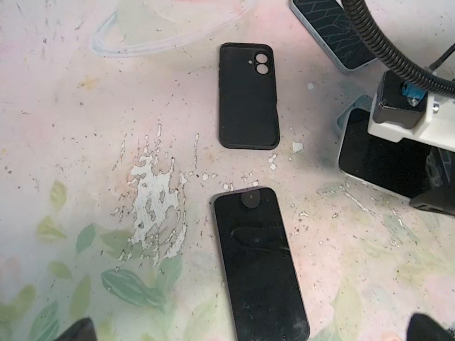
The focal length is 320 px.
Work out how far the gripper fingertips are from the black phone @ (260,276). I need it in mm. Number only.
232
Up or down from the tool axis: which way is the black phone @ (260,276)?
down
